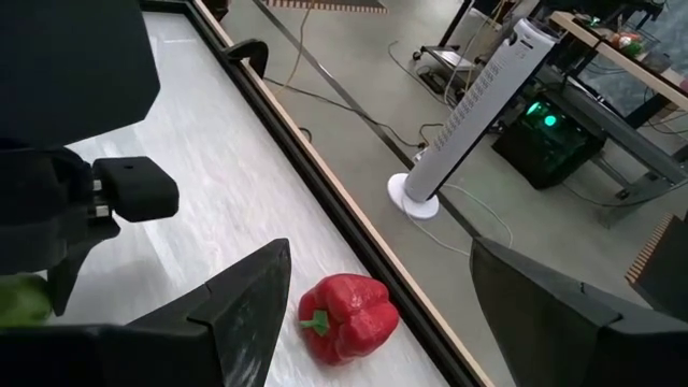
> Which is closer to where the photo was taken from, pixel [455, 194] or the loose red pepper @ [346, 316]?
the loose red pepper @ [346, 316]
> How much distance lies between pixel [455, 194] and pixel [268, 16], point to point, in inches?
82.5 inches
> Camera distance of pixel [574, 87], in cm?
250.3 centimetres
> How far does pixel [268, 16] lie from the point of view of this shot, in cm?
287.2 centimetres
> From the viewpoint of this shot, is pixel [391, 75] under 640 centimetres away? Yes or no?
yes
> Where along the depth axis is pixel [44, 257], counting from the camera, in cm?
16.5 centimetres
